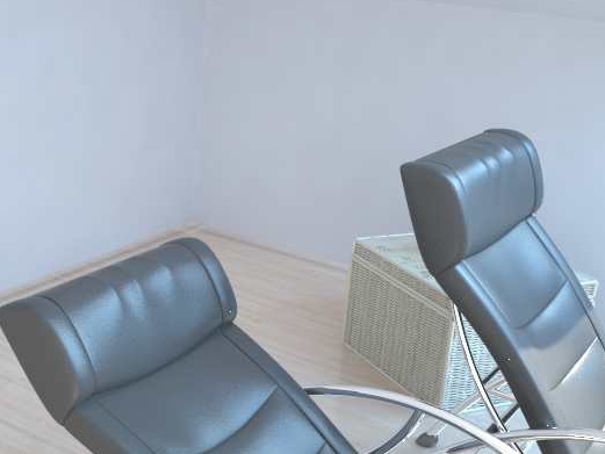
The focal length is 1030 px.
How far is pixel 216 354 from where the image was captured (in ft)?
9.60

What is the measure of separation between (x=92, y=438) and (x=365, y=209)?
3271mm

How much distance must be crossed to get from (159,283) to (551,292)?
131cm

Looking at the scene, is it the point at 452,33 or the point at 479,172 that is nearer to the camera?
the point at 479,172

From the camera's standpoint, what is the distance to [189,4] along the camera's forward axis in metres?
5.63

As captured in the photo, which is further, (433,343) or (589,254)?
(589,254)

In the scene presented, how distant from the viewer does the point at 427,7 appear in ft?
16.8

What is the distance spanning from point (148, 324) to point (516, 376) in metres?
1.04

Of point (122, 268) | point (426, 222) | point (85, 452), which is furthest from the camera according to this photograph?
point (85, 452)

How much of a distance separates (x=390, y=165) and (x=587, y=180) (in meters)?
0.99

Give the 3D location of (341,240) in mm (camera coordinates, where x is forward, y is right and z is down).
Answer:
(5684, 211, 74)

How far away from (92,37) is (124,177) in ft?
2.75

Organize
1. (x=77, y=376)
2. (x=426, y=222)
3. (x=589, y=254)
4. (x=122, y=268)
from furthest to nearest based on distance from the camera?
(x=589, y=254)
(x=426, y=222)
(x=122, y=268)
(x=77, y=376)

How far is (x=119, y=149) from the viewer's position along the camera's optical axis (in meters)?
5.38

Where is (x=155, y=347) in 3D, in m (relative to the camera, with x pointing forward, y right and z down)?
(2.75, -0.40, 0.32)

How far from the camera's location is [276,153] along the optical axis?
227 inches

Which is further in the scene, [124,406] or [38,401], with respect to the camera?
[38,401]

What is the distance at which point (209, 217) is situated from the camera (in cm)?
610

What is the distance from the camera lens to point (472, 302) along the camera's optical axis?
2973 mm

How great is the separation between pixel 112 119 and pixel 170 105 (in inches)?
19.7

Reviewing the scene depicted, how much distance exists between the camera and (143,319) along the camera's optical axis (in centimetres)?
274

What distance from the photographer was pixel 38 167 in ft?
16.0

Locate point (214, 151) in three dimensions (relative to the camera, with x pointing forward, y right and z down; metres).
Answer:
(5.97, -0.51, -0.44)
